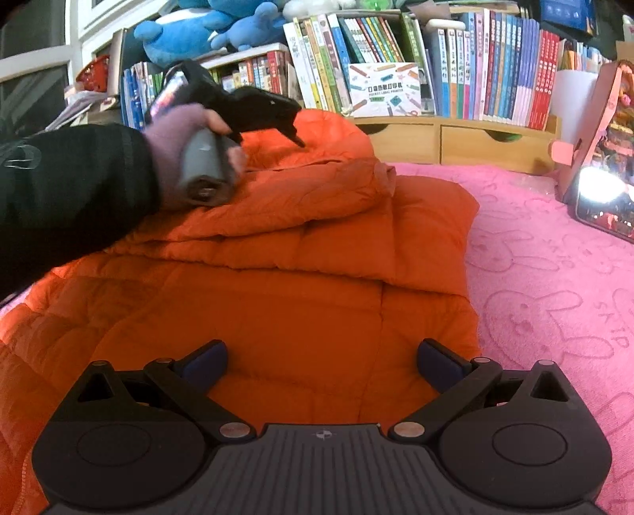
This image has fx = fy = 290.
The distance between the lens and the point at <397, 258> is 0.176 metres.
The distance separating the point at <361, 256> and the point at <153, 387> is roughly 0.135 metres.
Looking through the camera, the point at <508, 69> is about 0.350 metres away.
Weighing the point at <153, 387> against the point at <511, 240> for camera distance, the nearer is the point at <153, 387>.
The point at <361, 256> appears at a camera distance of 0.177 metres.
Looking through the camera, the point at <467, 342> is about 0.133 metres away.
